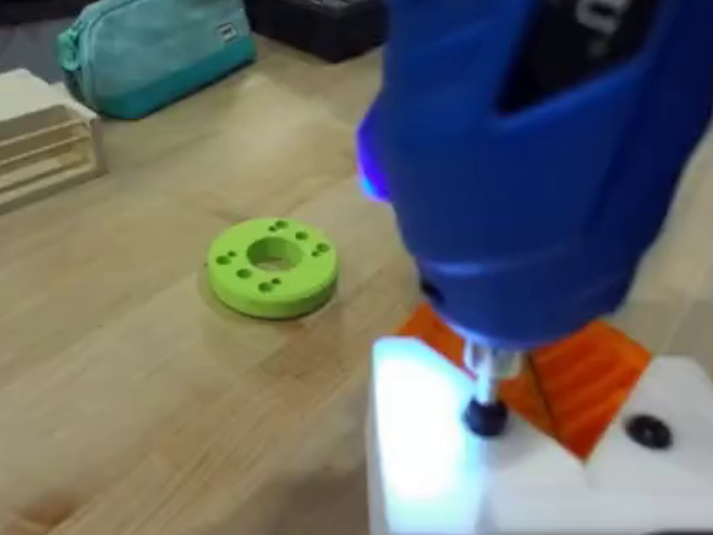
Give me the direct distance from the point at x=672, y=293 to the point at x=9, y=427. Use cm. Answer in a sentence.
The Euclidean distance from the point at x=672, y=293 to the point at x=9, y=427 measures 44.8 cm.
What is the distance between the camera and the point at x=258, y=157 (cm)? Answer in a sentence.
The estimated depth of the point at x=258, y=157 from the camera is 55.8 cm.
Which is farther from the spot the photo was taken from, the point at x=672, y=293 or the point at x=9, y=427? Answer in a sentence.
Of the point at x=672, y=293 and the point at x=9, y=427, the one sitting further away is the point at x=672, y=293.
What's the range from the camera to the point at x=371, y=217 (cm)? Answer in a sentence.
The point at x=371, y=217 sits 50.6 cm from the camera.
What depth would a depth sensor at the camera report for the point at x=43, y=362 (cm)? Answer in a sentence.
From where the picture was taken, the point at x=43, y=362 is about 35.6 cm away.
